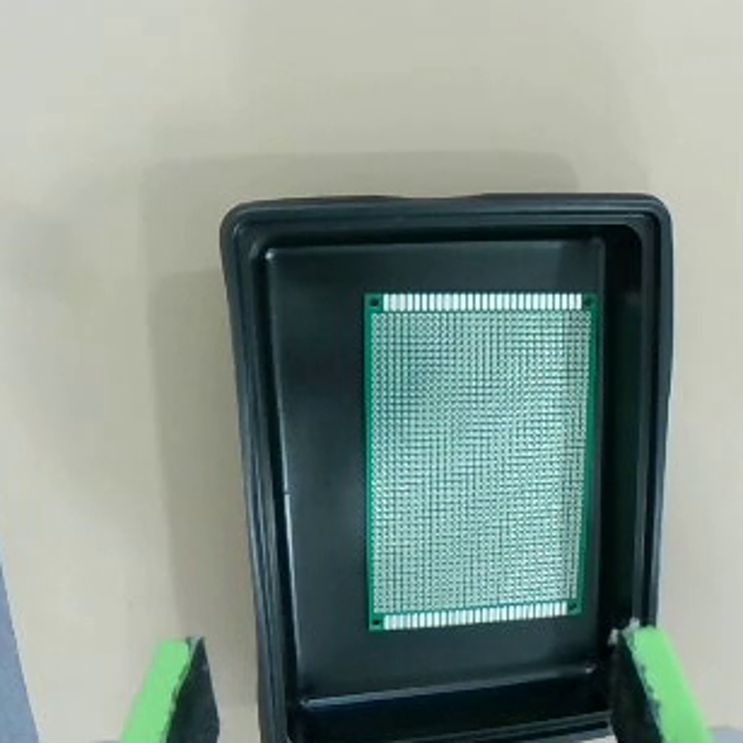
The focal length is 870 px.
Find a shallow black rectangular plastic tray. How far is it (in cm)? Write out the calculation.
Pixel: (350, 698)
Edges: (247, 489), (661, 473)
Span in pixels = √((661 - 247)² + (489 - 473)²) = 414 px
True span ≈ 13.3 cm
Depth = focal length × true span / span in pixels = 870 × 13.3 / 414 = 27.9 cm
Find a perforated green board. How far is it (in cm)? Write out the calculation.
Pixel: (478, 382)
Edges: (481, 295), (481, 623)
Span in pixels = 623 - 295 = 328 px
True span ≈ 11.8 cm
Depth = focal length × true span / span in pixels = 870 × 11.8 / 328 = 31.3 cm
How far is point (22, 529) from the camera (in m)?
0.280
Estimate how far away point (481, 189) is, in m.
0.282
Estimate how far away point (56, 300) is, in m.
0.267
